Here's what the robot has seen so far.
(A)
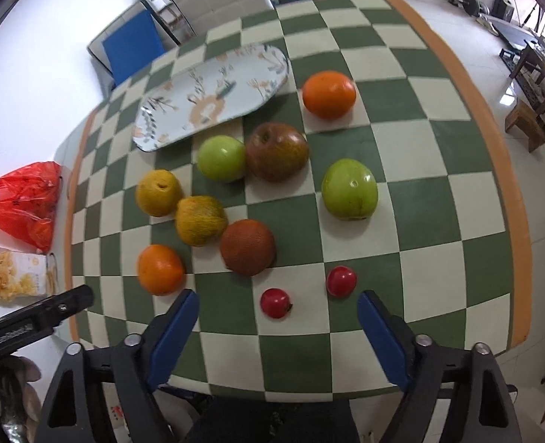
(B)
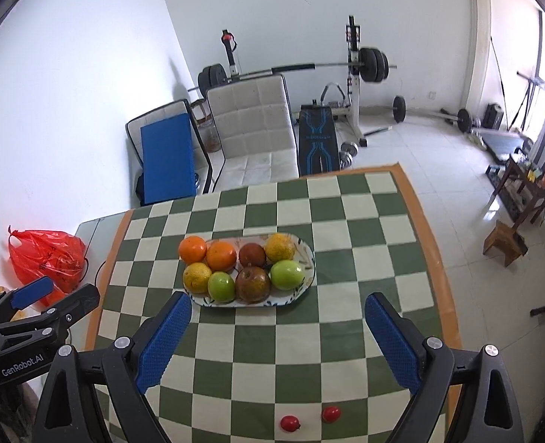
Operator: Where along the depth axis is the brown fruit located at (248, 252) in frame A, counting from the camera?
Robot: 20.3cm.
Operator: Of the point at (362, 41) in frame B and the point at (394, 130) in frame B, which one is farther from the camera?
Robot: The point at (394, 130) in frame B.
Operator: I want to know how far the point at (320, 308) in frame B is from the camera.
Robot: 39.4cm.
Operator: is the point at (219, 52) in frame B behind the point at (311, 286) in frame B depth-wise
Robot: Yep.
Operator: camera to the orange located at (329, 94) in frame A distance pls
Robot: 20.8cm.
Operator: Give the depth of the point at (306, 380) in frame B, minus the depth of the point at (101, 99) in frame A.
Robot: -48.5cm.
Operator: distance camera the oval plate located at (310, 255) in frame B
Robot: 43.5cm.
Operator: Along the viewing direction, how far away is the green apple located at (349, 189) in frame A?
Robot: 18.5cm.
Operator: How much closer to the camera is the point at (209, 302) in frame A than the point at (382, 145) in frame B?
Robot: 150.9cm.
